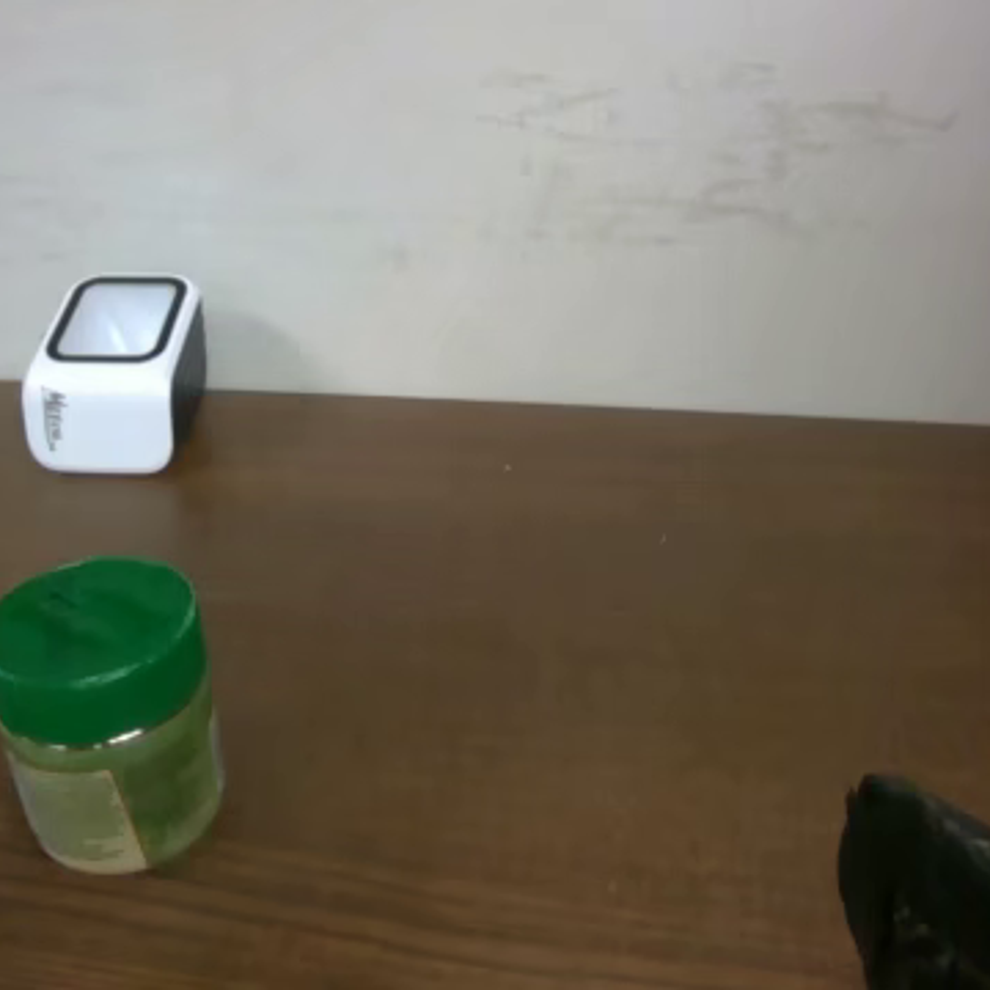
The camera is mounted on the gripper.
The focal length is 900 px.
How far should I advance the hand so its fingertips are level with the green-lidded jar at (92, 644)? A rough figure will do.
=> 146 millimetres.
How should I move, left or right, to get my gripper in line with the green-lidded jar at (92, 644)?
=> Left.
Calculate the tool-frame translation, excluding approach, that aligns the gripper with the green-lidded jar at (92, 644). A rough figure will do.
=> Left: 85 millimetres, down: 78 millimetres.
